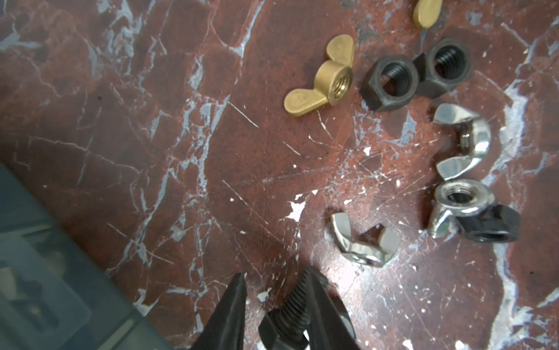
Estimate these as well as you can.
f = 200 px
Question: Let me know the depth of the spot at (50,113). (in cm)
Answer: Roughly 11.2 centimetres from the viewpoint.

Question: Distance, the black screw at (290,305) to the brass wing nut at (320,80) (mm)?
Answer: My estimate is 105 millimetres.

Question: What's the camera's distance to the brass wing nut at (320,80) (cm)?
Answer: Roughly 9.8 centimetres.

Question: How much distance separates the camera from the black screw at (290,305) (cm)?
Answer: Its depth is about 9.7 centimetres.

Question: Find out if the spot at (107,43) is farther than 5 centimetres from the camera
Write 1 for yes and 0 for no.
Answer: 1

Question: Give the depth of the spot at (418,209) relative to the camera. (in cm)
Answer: I'd estimate 11.3 centimetres.

